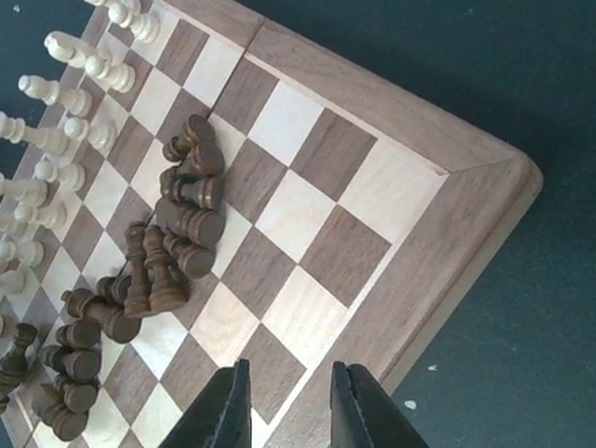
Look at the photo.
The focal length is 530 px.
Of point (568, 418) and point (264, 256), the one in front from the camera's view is point (568, 418).
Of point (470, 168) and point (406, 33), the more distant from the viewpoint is point (406, 33).
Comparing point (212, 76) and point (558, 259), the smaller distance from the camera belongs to point (558, 259).
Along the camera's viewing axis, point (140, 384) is 26.5cm out.
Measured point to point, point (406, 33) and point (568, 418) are 16.7cm apart.
